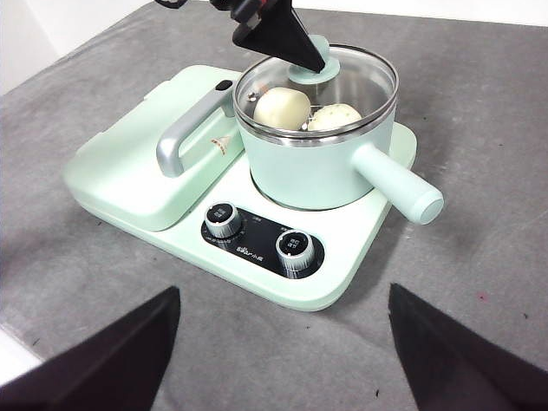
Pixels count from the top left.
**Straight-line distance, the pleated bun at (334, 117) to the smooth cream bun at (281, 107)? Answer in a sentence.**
I'd say 5.7 centimeters.

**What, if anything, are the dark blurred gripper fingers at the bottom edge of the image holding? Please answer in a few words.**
Nothing; they are empty.

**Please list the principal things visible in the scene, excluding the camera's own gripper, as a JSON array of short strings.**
["mint green cooking appliance with two dials", "mint green pot with handle", "glass lid with green knob", "two pale bun-like items", "grey curved handle", "black gripper or gloved hand at the lid", "dark grey surface"]

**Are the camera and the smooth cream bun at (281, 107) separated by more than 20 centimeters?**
yes

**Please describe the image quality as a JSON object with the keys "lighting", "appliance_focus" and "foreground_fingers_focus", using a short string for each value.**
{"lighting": "bright", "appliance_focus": "reasonably sharp", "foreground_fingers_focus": "blurred"}

